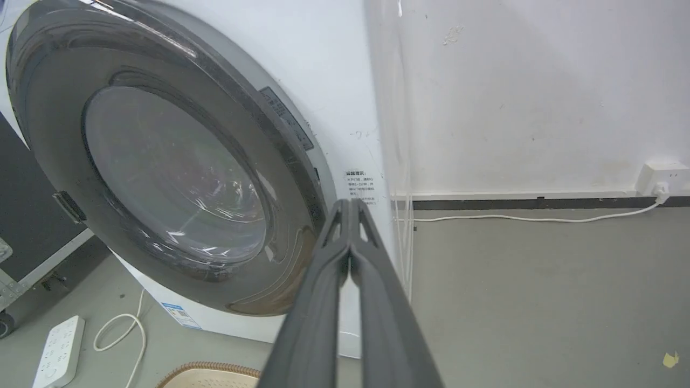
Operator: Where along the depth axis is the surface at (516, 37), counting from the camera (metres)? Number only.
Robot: 0.607
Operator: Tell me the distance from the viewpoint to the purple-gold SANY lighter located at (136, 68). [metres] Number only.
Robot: not in the image
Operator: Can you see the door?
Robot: yep
